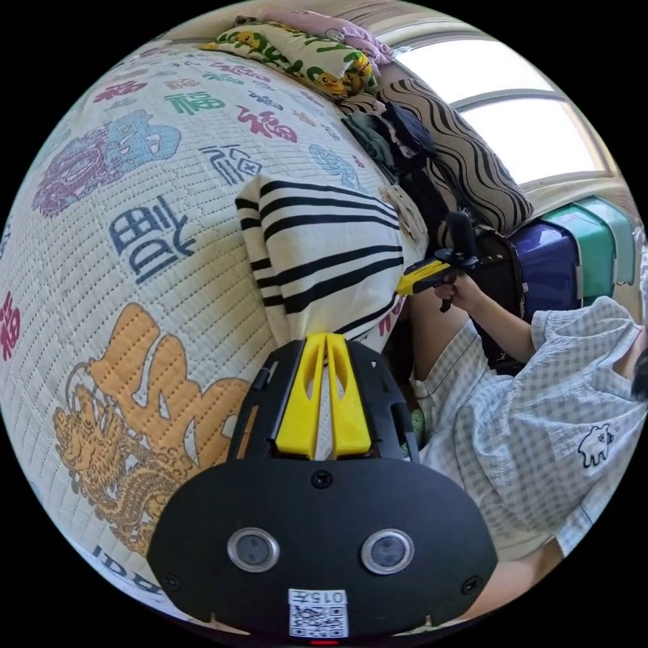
the spot at pixel (361, 358) depth: 0.099 m
nearer the camera, the spot at pixel (242, 343) or the spot at pixel (464, 462): the spot at pixel (242, 343)
depth reading for the spot at pixel (474, 333): 0.377 m
the spot at pixel (183, 256) depth: 0.108 m
d(the spot at pixel (242, 343), the spot at pixel (464, 385)): 0.405 m
the spot at pixel (471, 366) z-depth: 0.336 m
the spot at pixel (464, 385) range from camera: 0.319 m
